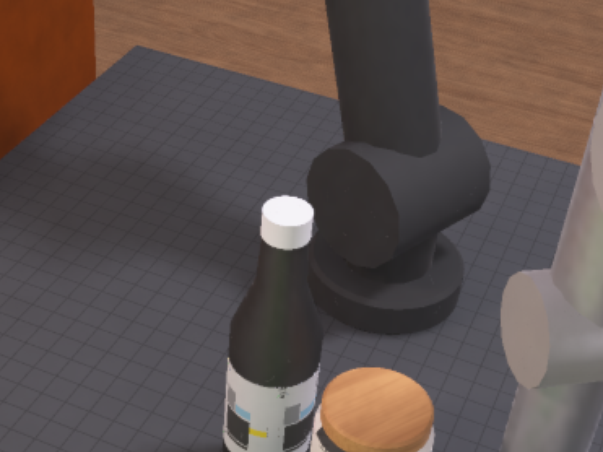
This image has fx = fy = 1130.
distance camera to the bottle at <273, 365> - 698 millimetres
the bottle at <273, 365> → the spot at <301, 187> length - 416 millimetres
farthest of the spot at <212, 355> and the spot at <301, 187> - the spot at <301, 187>
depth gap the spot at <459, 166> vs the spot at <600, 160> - 362 millimetres
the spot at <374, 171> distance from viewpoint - 852 millimetres
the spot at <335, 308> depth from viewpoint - 932 millimetres
